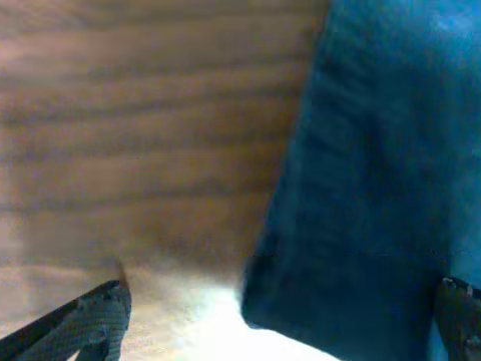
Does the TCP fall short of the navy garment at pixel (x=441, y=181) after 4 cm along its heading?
no

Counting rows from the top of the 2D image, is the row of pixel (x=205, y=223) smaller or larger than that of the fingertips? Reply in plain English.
The row number is smaller for pixel (x=205, y=223).

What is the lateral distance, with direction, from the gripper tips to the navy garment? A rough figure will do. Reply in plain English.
5 cm to the right to line up with the navy garment.

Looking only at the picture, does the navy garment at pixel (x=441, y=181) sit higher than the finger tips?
Yes.

